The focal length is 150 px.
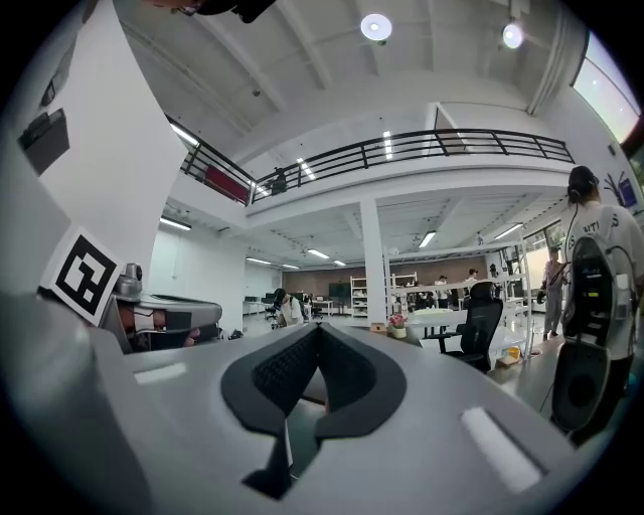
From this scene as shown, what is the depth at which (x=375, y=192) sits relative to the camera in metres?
1.812

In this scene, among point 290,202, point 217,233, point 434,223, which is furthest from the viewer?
point 217,233

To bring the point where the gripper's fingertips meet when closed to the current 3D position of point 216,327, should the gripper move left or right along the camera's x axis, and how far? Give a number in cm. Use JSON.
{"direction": "left", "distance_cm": 214.5}

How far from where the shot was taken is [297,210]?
2267mm

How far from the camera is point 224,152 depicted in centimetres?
385.4

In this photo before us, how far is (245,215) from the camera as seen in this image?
9.022 ft

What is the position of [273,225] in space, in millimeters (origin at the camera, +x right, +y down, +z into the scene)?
(-865, -500, 2610)

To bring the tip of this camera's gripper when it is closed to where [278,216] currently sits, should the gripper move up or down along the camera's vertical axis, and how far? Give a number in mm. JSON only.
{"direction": "up", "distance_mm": 665}

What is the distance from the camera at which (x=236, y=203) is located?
2.623 m

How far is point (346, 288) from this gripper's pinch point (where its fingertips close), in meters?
5.961

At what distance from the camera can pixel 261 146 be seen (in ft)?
10.496

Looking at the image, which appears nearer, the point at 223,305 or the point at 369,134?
the point at 223,305

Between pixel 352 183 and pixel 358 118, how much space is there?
3.647 metres

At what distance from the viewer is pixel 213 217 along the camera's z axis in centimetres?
230.5

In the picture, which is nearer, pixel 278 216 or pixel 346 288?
pixel 278 216

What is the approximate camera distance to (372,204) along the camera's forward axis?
1803 mm

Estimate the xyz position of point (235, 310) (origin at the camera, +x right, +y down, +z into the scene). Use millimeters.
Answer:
(-2263, 1503, 3550)

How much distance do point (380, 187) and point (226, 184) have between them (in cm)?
288.6

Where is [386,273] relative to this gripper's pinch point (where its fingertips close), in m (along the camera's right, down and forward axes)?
(0.761, 0.172, 1.544)

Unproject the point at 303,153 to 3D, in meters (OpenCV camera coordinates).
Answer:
(-0.665, -3.697, 4.945)

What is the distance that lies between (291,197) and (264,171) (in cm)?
423.0

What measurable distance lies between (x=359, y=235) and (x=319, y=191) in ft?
5.470

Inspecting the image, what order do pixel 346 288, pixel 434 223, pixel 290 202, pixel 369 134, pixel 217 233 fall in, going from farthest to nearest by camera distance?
pixel 346 288, pixel 369 134, pixel 217 233, pixel 434 223, pixel 290 202

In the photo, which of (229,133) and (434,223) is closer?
(434,223)

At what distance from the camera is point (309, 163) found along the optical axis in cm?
278.1

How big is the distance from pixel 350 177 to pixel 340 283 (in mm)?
4632

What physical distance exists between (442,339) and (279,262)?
5.067 meters
